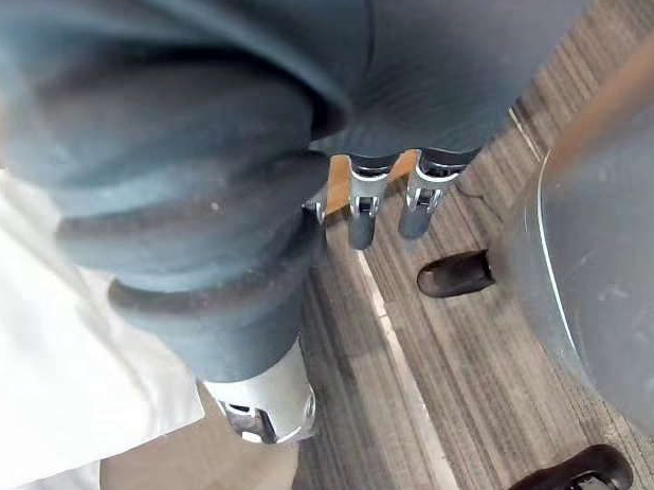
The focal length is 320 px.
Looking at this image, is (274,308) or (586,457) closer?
(274,308)

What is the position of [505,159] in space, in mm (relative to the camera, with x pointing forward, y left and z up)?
(571, -306, 147)

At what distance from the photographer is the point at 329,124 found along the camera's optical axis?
73 millimetres

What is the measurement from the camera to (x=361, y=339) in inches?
23.82

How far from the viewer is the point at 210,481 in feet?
1.01

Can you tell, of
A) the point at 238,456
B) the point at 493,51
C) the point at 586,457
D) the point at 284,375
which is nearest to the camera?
the point at 493,51

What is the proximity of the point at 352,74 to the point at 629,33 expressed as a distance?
0.75 meters

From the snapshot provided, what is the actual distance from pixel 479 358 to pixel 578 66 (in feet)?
1.69

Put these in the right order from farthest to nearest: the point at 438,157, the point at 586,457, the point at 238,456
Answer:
the point at 586,457, the point at 238,456, the point at 438,157

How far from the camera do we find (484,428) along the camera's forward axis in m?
0.52

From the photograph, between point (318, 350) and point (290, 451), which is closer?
point (290, 451)

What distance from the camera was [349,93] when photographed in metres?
0.07

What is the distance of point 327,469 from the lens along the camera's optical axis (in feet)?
1.92

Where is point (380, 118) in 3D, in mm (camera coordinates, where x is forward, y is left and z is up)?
(81, -13, 31)

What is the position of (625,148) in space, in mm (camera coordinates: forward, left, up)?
(102, -92, 30)

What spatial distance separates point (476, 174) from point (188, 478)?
601mm

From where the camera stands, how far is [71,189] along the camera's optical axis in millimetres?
48

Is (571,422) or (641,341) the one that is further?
(571,422)

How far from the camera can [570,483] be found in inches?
18.46

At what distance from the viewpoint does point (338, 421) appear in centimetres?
59.3

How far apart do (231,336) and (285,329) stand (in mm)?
15

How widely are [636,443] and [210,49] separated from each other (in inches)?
27.76

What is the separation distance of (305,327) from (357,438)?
225 mm
